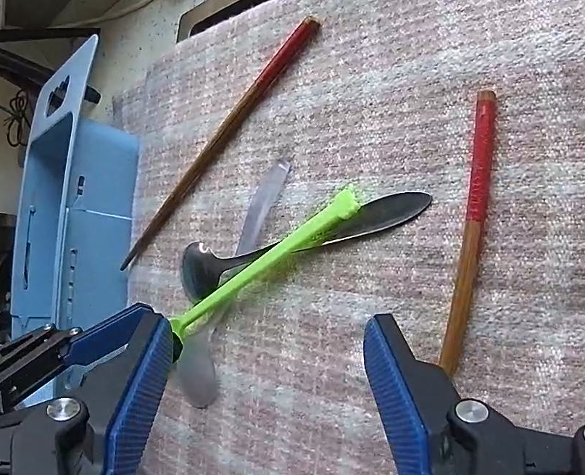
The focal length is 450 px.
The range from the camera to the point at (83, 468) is 6.4 cm.
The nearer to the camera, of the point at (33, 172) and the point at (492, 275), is the point at (492, 275).
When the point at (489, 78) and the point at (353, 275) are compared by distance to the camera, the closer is the point at (489, 78).
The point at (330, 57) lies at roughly 20.1 cm from the camera.
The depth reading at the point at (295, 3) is 21.4 cm.
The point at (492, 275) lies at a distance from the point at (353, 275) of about 6.0 cm.
